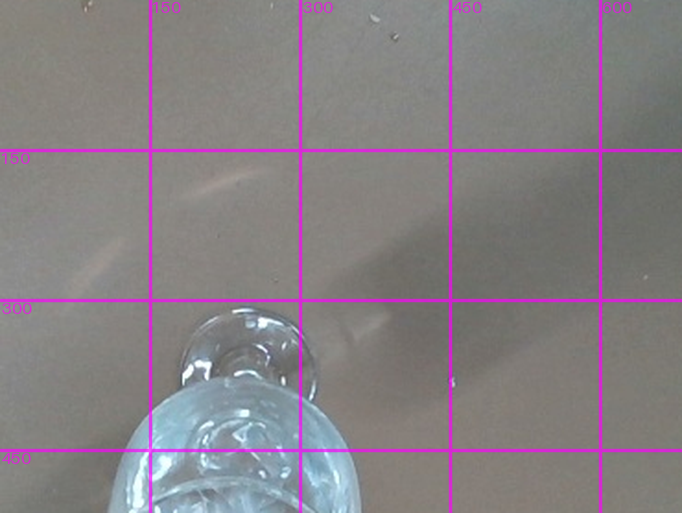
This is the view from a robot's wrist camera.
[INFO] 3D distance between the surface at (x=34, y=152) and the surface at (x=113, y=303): 8 cm
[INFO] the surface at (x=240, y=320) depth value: 36 cm
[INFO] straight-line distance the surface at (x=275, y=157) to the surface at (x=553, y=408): 19 cm
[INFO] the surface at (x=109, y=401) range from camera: 35 cm
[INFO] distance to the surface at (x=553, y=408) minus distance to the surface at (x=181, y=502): 21 cm
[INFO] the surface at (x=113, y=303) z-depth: 35 cm
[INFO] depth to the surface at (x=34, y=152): 34 cm
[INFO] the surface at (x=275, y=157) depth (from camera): 35 cm
